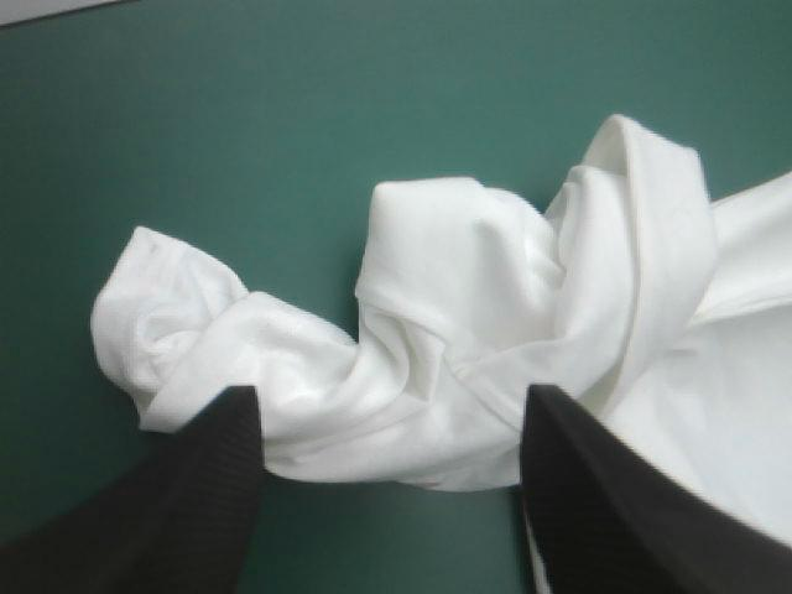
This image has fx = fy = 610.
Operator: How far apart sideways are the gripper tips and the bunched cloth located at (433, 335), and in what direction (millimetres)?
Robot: 12mm to the right
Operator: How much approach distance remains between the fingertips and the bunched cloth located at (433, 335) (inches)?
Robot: 2.8in
